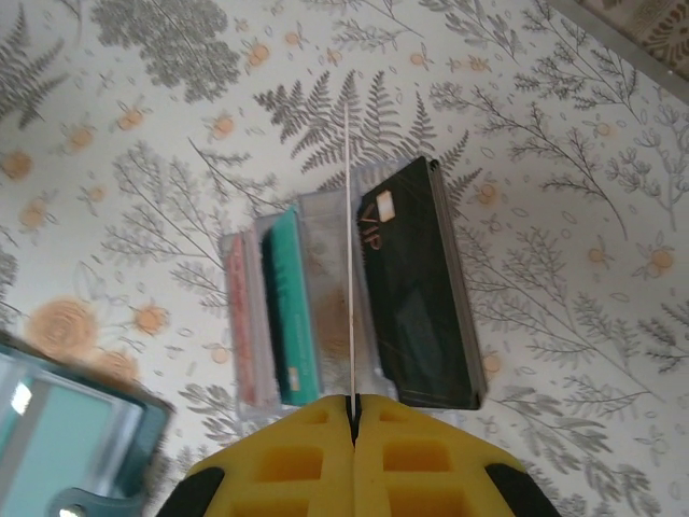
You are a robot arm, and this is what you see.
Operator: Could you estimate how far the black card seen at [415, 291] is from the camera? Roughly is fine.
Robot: 0.15 m from the camera.
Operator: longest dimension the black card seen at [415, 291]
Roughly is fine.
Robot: Roughly 0.09 m at its longest.
